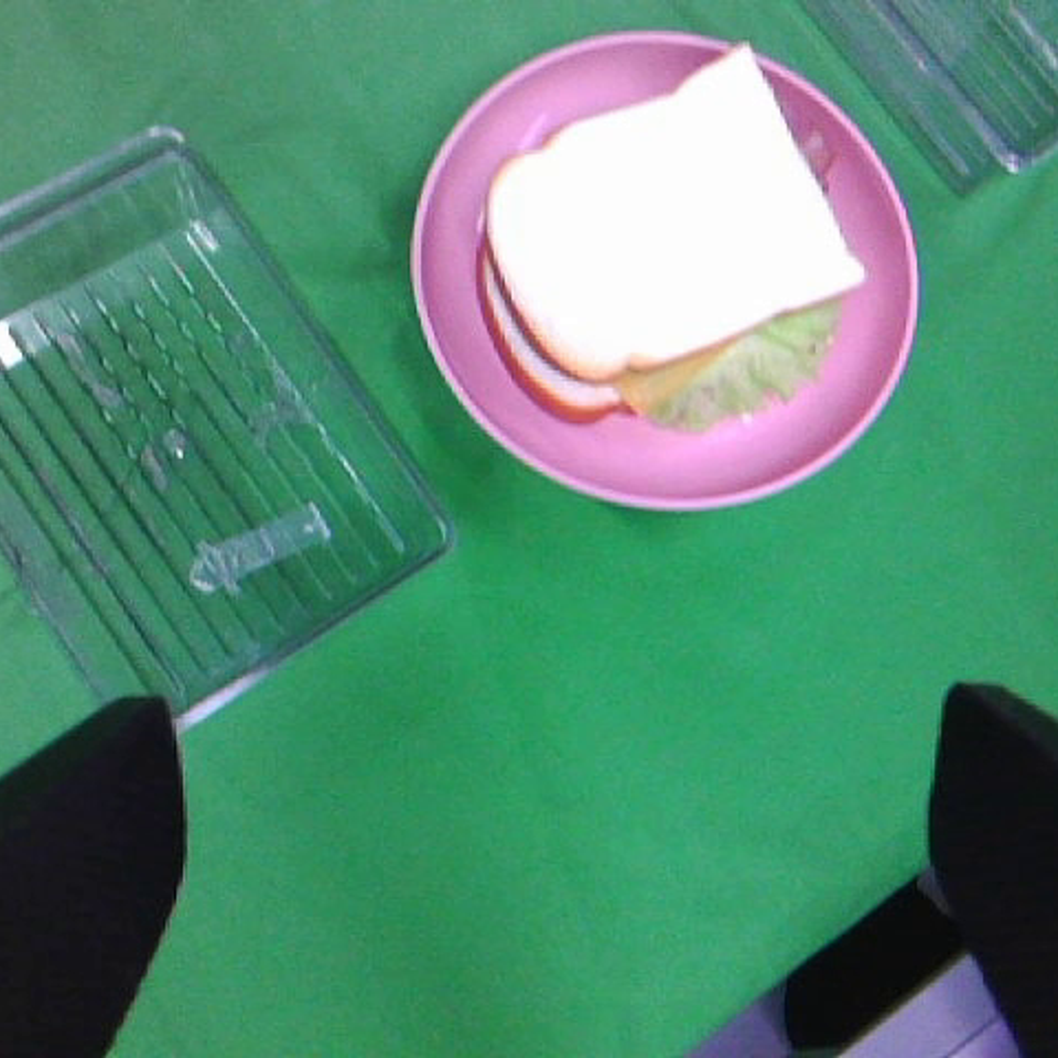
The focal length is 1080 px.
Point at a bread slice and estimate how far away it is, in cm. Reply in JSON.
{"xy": [671, 221], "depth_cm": 42.0}
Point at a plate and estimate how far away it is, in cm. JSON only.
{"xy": [631, 461], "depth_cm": 44.6}
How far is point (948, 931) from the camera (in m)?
0.440
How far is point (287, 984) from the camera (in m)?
0.402
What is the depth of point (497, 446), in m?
0.453
